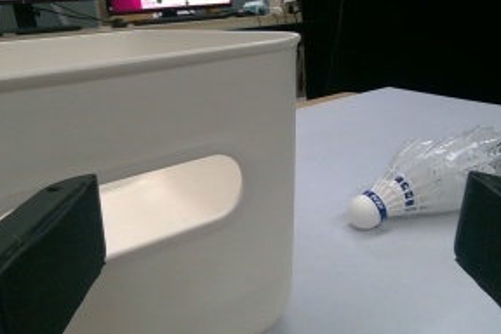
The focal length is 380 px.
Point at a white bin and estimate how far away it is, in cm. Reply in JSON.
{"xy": [155, 108], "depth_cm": 11.8}
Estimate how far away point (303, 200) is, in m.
0.334
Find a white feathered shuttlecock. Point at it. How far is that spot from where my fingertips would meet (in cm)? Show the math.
Where the fingertips would meet: at (271, 190), depth ~ 11.4 cm
White feathered shuttlecock: at (421, 185), depth ~ 28.8 cm
Ahead = object depth - fingertip depth = 28.8 - 11.4 = 17.4 cm
Right of the fingertips ~ 13.0 cm
Down from the fingertips ~ 0.8 cm
Straight-line distance = sqrt(ahead**2 + right**2 + down**2) = sqrt(17.4**2 + 13.0**2 + 0.8**2) = 21.7 cm
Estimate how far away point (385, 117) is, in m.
0.551
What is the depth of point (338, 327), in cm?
20.0
